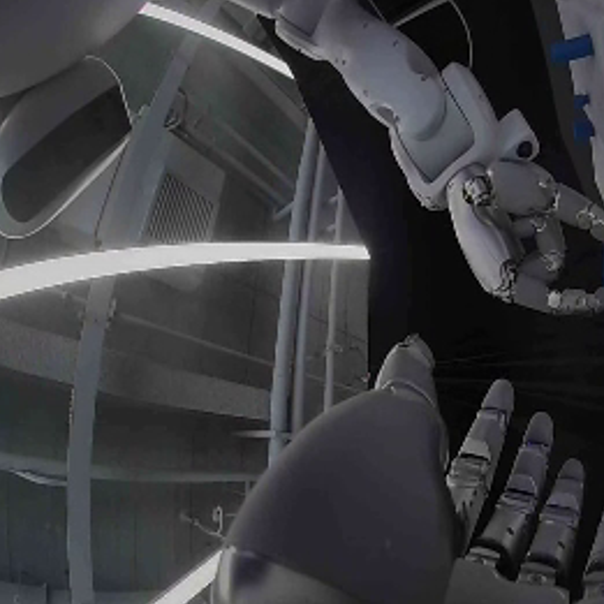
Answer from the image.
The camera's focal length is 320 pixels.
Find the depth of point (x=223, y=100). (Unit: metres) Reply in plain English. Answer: Roughly 2.96 metres from the viewpoint.
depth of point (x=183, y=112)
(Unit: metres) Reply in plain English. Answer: Approximately 2.73 metres.
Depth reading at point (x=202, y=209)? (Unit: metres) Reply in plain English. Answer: Looks like 2.72 metres.
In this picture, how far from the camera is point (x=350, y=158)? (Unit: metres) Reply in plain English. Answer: Point (x=350, y=158) sits about 1.63 metres away.
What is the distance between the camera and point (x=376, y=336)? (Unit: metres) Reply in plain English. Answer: Somewhere near 1.70 metres.
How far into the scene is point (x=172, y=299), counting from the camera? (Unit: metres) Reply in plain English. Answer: Estimated at 2.51 metres.
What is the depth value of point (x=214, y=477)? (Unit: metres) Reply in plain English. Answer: Roughly 2.31 metres from the viewpoint.
